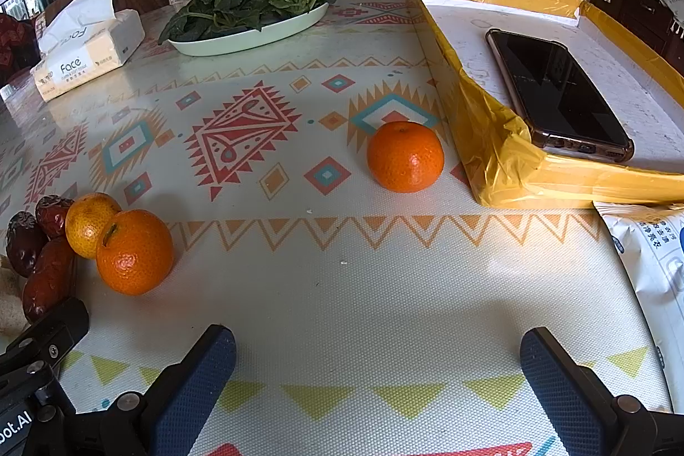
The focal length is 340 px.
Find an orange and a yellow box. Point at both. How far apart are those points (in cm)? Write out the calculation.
Orange: pixel (405, 156), depth ~ 13.7 cm
Yellow box: pixel (511, 173), depth ~ 12.4 cm
Gap in the image plane ~ 4.1 cm
Depth gap = 13.7 - 12.4 = 1.3 cm
Straight-line distance = sqrt(gap in the image plane**2 + depth gap**2) = sqrt(4.1**2 + 1.3**2) = 4.3 cm
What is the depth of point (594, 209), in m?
0.151
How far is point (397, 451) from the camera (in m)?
0.093
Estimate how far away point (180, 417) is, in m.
0.065
